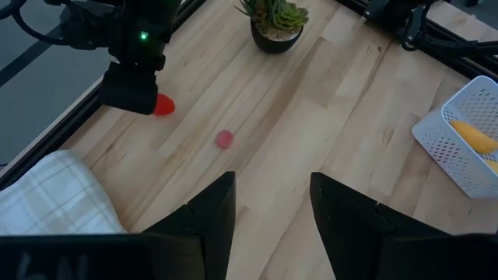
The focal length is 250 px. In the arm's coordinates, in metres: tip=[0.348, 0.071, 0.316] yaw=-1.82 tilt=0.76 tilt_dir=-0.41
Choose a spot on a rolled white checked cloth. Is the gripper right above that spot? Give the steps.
Rolled white checked cloth: pixel (47, 195)
Where the gripper would land: (229, 231)
Gap right in the picture ≈ -0.249 m
Gap up in the picture ≈ 0.040 m
Picture right, in the arm's axes = (cos(yaw), sin(yaw)) = (cos(-1.82), sin(-1.82)) = (-0.247, -0.969)
Picture up, in the arm's axes = (-sin(yaw), cos(yaw)) = (0.969, -0.247)
Move = gap right · picture right + gap up · picture up = -0.249 · (-0.247, -0.969) + 0.040 · (0.969, -0.247) = (0.100, 0.231) m
New position = tip + move = (0.348, 0.071) + (0.100, 0.231) = (0.448, 0.302) m
Distance to move = √(0.100² + 0.231²) = 0.252 m
Lined up (within 0.02 m)? 0.252 ≥ 0.02, so no
